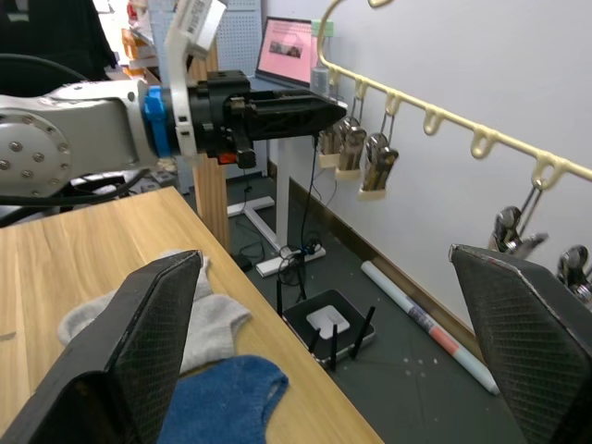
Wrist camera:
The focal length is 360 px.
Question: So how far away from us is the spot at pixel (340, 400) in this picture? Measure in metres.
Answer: That's 0.335 metres.

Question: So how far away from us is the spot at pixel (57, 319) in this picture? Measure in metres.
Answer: That's 0.394 metres.

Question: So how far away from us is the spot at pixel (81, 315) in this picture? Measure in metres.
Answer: That's 0.379 metres.

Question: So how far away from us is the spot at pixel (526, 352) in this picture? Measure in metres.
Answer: That's 0.073 metres.

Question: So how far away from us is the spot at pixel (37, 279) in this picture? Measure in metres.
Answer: That's 0.443 metres.

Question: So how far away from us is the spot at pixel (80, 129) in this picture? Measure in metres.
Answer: That's 0.229 metres.

